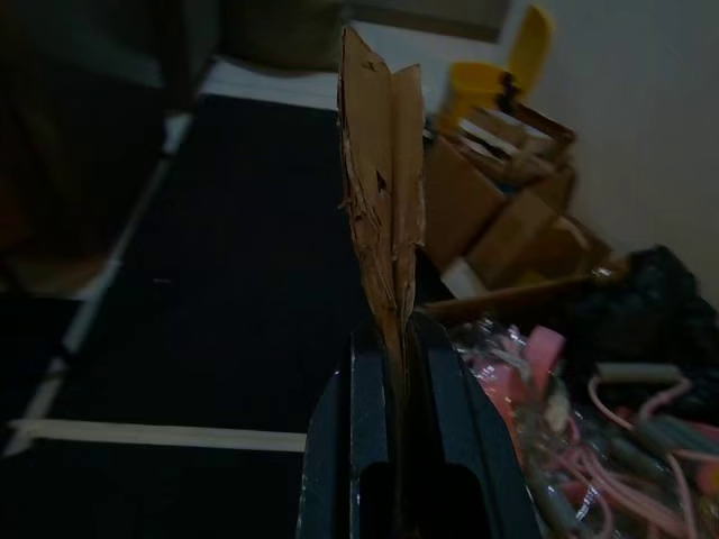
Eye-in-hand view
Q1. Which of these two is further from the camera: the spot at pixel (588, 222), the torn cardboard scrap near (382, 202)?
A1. Farther: the spot at pixel (588, 222)

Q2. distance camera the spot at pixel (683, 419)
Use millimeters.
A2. I'd estimate 588 mm.

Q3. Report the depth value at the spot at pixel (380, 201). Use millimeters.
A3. 113 mm, roughly.

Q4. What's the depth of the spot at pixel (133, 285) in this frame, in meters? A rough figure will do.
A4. The spot at pixel (133, 285) sits about 1.02 m away.

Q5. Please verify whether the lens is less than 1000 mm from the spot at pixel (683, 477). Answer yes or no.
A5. Yes.

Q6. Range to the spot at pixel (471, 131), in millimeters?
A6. Somewhere near 1048 mm.

